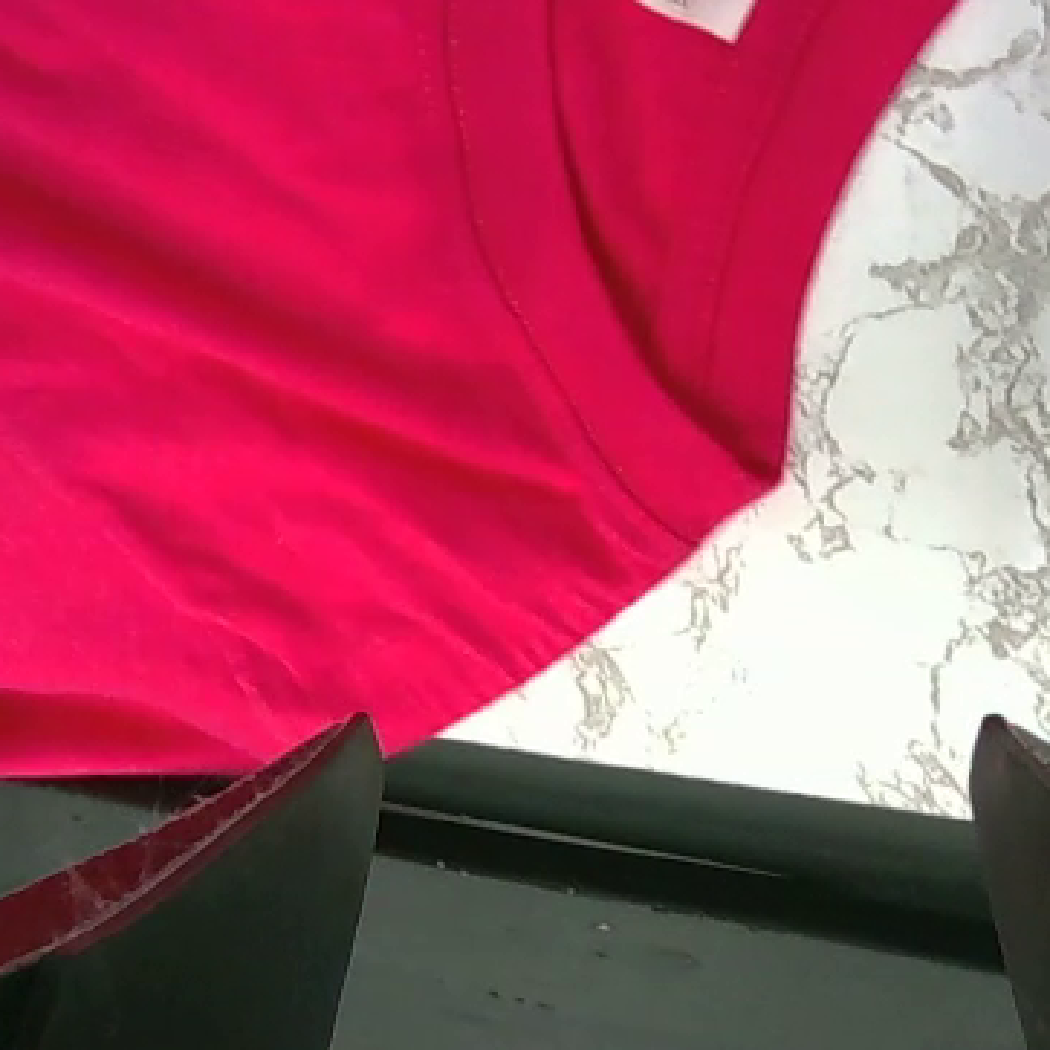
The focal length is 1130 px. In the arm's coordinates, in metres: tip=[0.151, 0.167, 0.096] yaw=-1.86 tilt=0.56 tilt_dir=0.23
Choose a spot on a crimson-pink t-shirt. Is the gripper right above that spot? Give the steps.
Crimson-pink t-shirt: pixel (282, 287)
Going straight down, the gripper lands at: (804, 541)
Error right in the picture ≈ -0.110 m
Error up in the picture ≈ 0.048 m
Picture right, in the arm's axes = (cos(yaw), sin(yaw)) = (cos(-1.86), sin(-1.86)) = (-0.285, -0.958)
Picture up, in the arm's axes = (-sin(yaw), cos(yaw)) = (0.958, -0.285)
Move = error right × picture right + error up × picture up = -0.110 × (-0.285, -0.958) + 0.048 × (0.958, -0.285) = (0.077, 0.092) m
Target = tip + move = (0.151, 0.167) + (0.077, 0.092) = (0.228, 0.259) m
Distance to move = √(0.077² + 0.092²) = 0.120 m
Lined up (within 0.02 m)? 0.120 ≥ 0.02, so no
